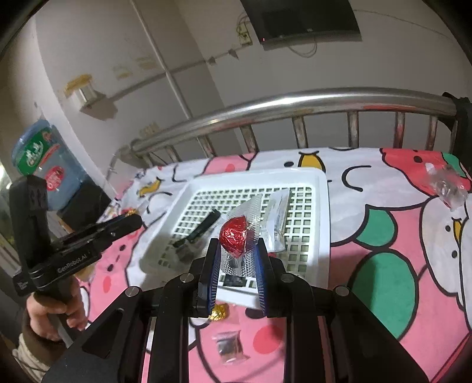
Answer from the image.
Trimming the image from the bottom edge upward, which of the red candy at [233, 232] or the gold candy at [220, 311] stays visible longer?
The red candy

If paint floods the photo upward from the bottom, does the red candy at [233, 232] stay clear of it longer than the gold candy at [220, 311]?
Yes

